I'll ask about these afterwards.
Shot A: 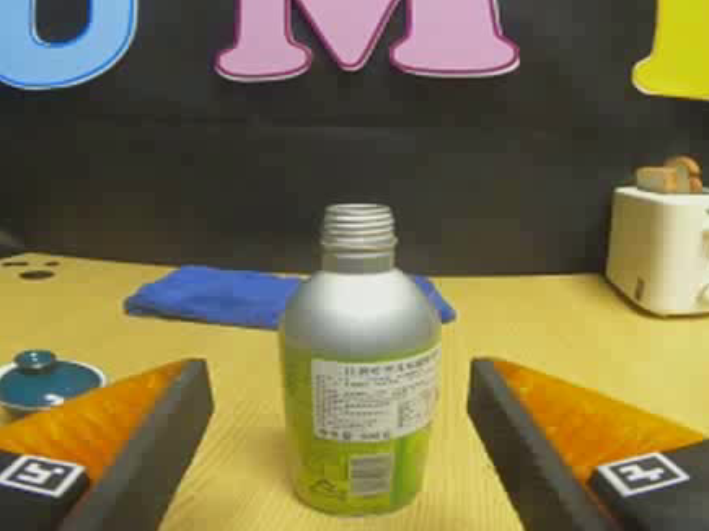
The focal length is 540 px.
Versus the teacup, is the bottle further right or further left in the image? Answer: right
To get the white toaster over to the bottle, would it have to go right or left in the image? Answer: left
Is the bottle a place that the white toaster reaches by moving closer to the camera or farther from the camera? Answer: closer
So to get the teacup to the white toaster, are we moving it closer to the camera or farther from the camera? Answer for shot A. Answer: farther
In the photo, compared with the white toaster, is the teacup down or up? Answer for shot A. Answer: down
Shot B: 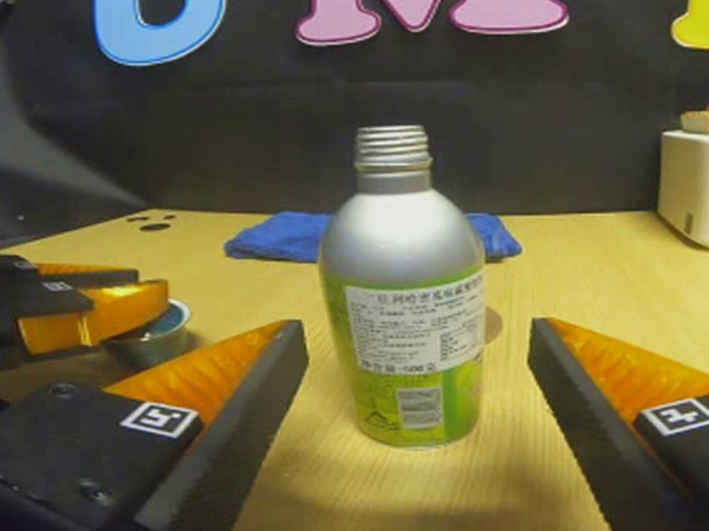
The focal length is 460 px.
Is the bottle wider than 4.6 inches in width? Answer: no
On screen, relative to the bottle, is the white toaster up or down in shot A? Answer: up
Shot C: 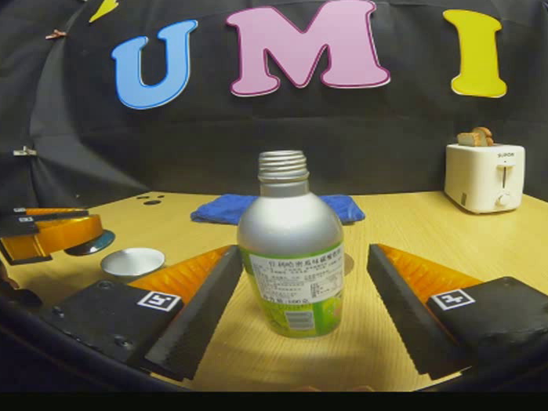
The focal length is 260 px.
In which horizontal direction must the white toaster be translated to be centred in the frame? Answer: left
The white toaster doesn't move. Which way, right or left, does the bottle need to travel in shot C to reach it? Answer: right
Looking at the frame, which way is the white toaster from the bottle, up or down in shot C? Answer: up
